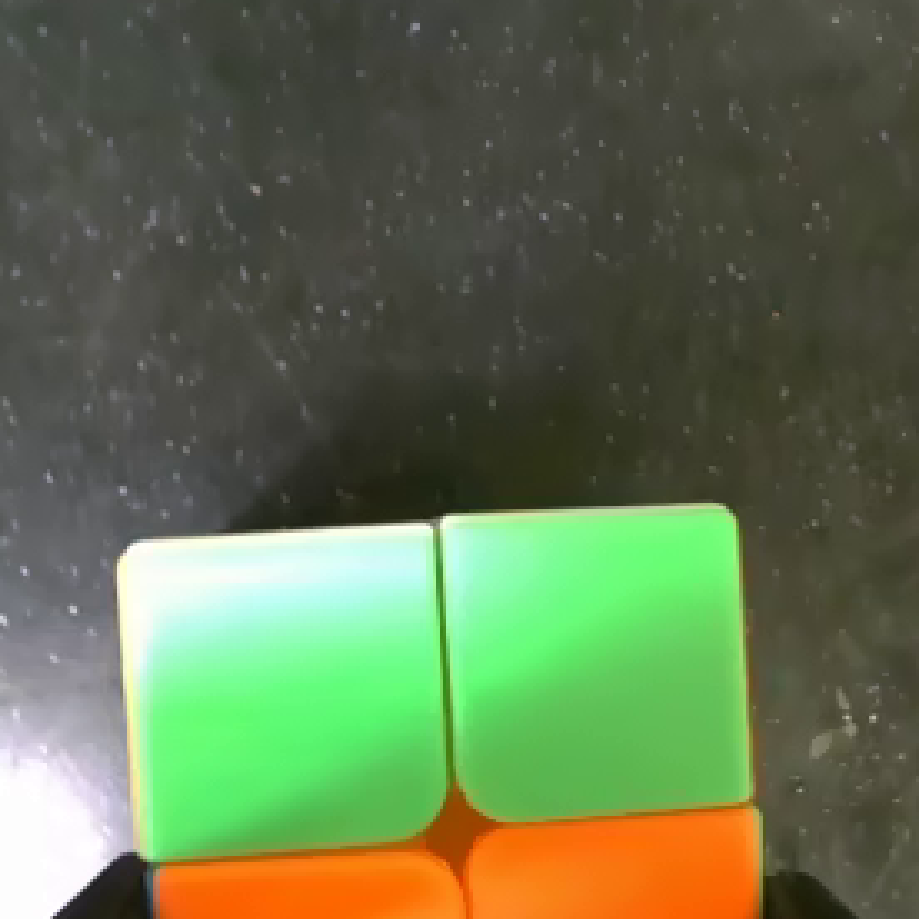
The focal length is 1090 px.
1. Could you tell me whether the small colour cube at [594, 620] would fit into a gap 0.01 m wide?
No
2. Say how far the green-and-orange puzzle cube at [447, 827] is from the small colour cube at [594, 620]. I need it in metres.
~0.020 m
